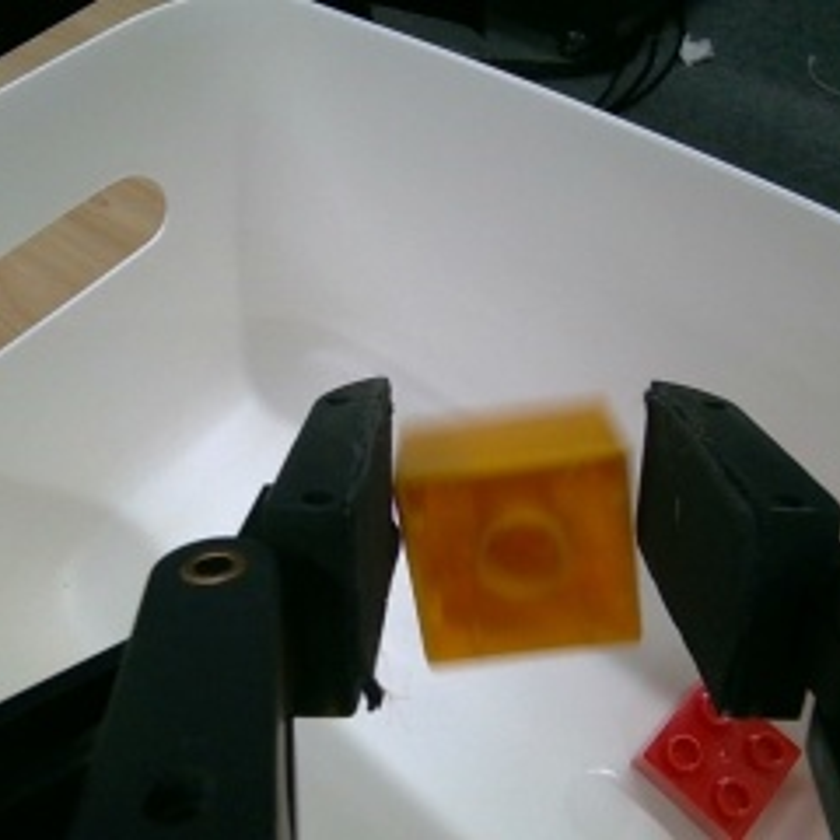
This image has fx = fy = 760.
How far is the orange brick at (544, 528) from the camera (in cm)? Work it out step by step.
Real size ≈ 2.9 cm
Edge pixels: (409, 543), (631, 519)
Apparent size = √((631 − 409)² + (543 − 519)²) = 223 px
Distance from the camera = focal length × real size ÷ apparent size = 760 × 2.9 ÷ 223 = 9.9 cm
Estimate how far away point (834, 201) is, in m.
1.28
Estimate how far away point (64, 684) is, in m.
0.07
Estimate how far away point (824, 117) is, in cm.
139.5
